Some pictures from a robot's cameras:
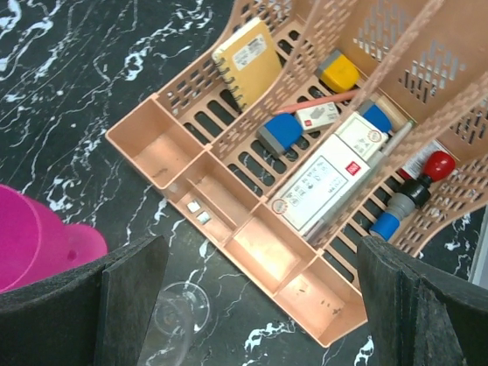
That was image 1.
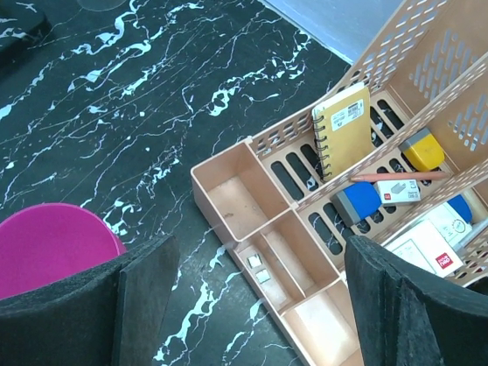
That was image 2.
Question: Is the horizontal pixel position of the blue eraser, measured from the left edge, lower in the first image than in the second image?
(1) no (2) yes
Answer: (2)

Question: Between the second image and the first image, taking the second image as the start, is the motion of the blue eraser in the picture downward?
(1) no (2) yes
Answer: (1)

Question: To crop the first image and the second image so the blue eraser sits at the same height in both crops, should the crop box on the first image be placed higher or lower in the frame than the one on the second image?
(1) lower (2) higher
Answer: (2)

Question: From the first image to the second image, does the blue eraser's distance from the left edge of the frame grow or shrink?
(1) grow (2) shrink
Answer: (1)

